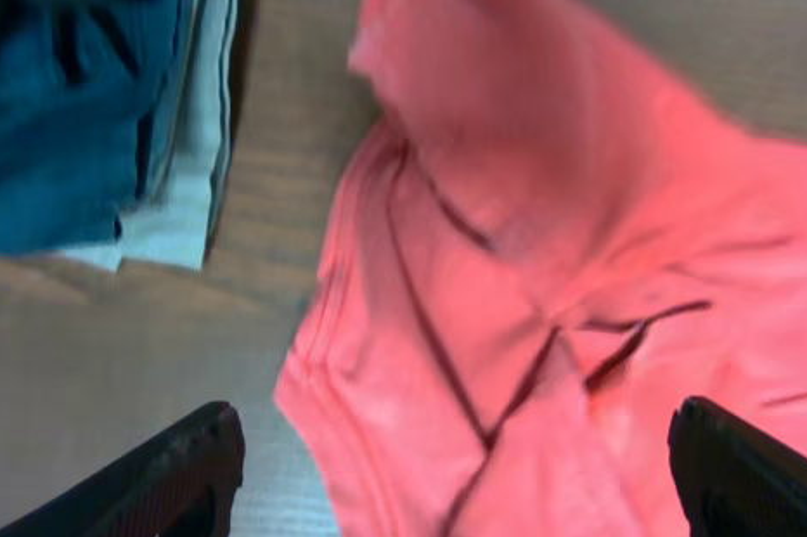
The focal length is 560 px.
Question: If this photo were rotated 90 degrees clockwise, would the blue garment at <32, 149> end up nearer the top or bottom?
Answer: top

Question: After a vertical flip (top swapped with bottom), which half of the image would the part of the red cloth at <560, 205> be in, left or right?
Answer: right

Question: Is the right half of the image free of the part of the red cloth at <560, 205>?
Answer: no

